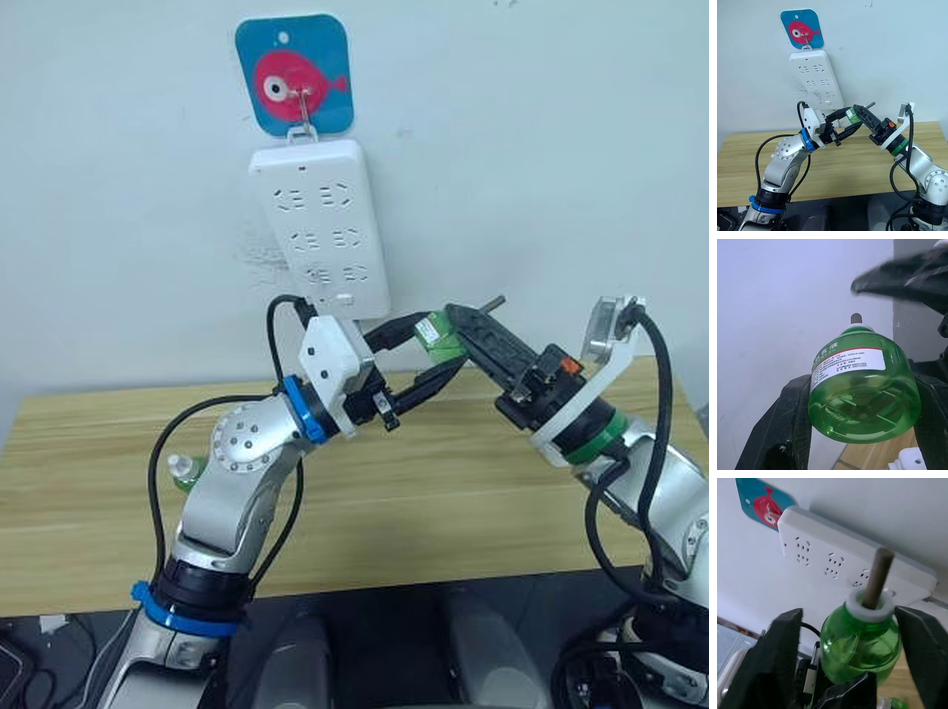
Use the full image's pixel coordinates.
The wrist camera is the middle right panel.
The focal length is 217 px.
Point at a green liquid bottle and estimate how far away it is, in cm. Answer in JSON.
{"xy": [863, 391], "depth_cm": 7.0}
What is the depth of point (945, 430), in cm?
6.3
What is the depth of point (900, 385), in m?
0.070
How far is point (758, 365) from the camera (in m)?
0.234
